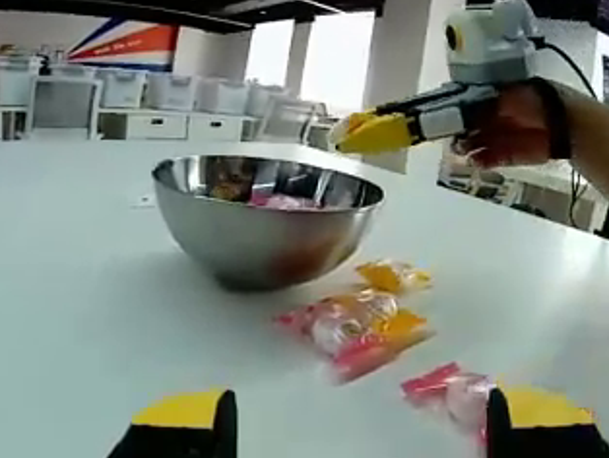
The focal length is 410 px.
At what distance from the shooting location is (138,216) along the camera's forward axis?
0.48 metres

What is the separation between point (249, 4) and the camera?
561.3cm

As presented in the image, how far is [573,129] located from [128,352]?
0.39 meters

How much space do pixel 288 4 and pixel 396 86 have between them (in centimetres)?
239.8

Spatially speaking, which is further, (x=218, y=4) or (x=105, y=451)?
(x=218, y=4)

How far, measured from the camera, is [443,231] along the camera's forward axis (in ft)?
1.93

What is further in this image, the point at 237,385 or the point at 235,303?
the point at 235,303

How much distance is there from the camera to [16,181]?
0.53 meters

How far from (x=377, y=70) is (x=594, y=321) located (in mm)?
4661

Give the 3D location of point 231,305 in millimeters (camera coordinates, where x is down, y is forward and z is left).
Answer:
(60, 313, 57)

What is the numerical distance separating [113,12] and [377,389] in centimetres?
767.0

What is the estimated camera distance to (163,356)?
0.777ft

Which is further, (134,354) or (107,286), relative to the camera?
(107,286)

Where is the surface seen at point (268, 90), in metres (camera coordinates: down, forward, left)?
(-0.965, 2.760, 0.269)

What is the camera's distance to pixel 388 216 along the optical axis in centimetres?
63.4

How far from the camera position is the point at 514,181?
2.26 meters

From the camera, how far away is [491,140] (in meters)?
0.33

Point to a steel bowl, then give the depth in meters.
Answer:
(266, 222), 0.262 meters
